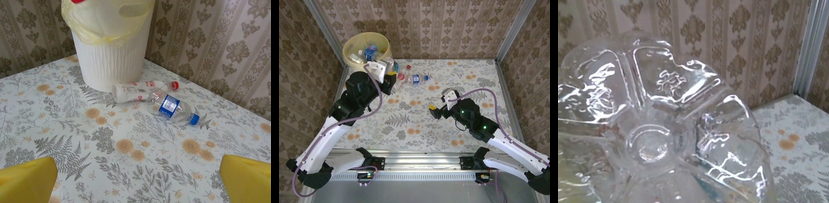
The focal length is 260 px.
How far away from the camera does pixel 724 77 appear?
0.77 m

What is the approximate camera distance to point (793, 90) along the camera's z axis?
0.98 meters

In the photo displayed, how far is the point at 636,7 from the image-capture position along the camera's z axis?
0.55m

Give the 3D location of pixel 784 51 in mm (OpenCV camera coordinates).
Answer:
(288, -157, 853)

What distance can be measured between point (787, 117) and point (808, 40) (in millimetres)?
262

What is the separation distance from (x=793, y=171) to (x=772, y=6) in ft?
1.45

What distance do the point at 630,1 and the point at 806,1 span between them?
530 mm

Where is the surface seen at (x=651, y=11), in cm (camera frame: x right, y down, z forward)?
(-8.9, -19.0, 57.0)

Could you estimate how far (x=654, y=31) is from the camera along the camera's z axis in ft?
1.95

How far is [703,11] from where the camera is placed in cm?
63.5

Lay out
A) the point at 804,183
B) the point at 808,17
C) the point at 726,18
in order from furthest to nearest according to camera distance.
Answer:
1. the point at 808,17
2. the point at 726,18
3. the point at 804,183

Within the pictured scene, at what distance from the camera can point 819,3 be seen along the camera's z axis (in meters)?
0.80

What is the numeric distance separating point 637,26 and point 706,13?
17.4 cm

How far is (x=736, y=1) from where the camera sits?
26.33 inches

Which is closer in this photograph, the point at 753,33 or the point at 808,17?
the point at 753,33

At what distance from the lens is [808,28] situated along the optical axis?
0.85 meters

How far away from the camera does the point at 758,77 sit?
0.85 meters

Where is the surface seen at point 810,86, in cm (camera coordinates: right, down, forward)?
(41.2, -5.1, 94.0)

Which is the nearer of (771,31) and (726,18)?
(726,18)

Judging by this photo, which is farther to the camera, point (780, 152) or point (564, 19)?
point (780, 152)

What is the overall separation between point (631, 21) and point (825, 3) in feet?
1.89

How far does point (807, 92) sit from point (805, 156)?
0.34 meters

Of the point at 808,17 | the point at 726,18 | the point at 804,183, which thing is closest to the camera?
the point at 804,183
